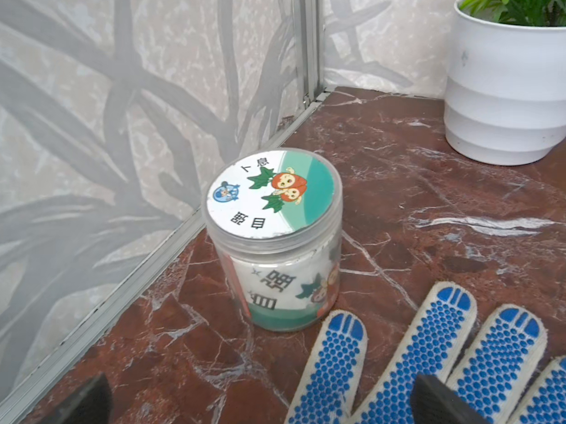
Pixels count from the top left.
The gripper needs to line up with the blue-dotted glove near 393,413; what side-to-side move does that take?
7.4 centimetres to the right
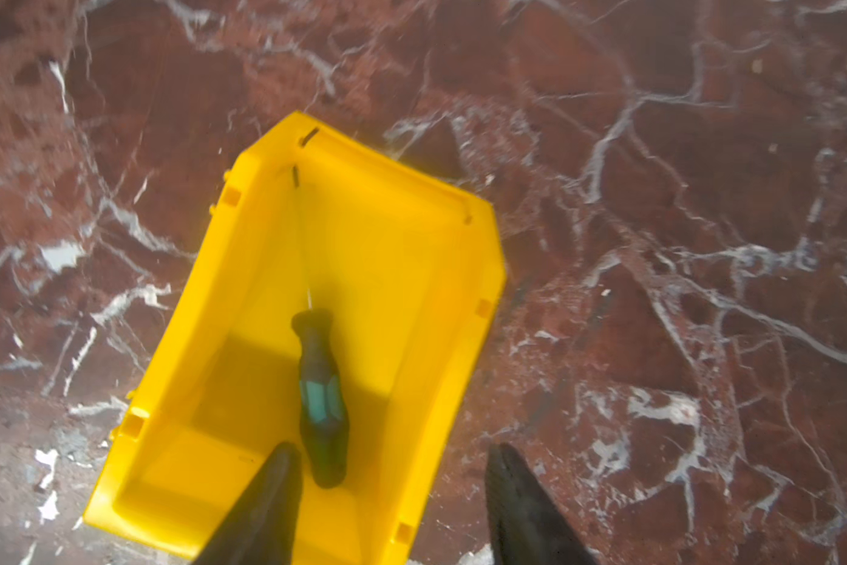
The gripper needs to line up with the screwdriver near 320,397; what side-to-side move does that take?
3.4 centimetres to the left
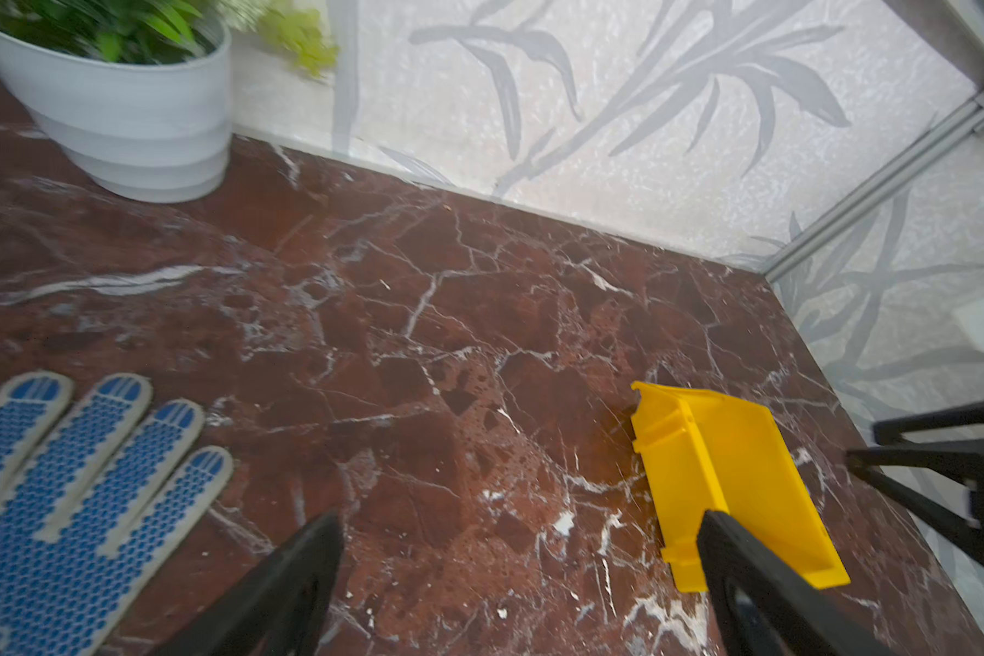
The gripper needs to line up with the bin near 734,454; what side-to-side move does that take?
23.0 centimetres to the right
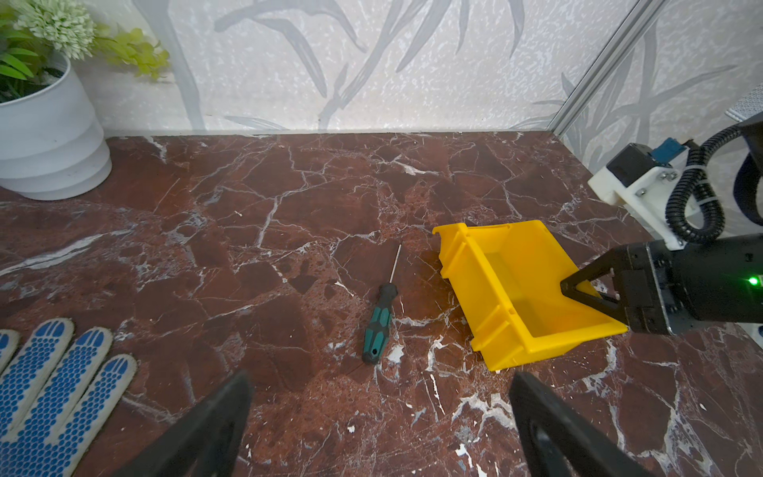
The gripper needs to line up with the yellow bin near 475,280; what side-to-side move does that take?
10.7 centimetres to the right
